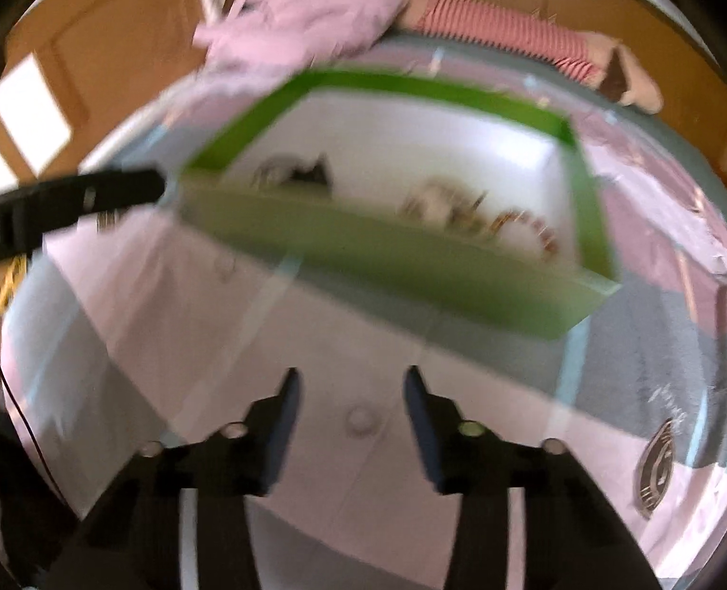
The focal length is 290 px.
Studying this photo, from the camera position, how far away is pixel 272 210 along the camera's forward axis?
0.156m

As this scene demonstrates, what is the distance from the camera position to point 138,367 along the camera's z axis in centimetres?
16.9

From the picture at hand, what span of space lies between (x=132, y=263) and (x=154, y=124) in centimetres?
38.0

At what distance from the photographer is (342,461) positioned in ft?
0.466

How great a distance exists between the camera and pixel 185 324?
0.609ft

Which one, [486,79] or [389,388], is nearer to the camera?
[389,388]

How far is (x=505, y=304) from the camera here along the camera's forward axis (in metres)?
0.151

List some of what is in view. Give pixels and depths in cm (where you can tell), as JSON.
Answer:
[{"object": "box", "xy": [590, 214], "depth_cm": 14.2}, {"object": "ring", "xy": [361, 419]}]

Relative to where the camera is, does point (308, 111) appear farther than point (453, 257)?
Yes

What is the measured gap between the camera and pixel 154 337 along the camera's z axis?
181 millimetres

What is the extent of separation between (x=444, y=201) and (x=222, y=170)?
17.4 cm

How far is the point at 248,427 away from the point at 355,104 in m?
0.317

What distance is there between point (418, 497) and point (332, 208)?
0.519 feet

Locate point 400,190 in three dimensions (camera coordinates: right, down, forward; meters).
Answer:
(0.031, -0.088, 0.235)

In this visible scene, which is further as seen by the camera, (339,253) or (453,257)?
(339,253)

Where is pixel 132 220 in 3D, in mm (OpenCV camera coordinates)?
(-262, -87, 250)

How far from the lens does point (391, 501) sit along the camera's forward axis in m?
0.129

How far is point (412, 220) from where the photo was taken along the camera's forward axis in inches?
4.93
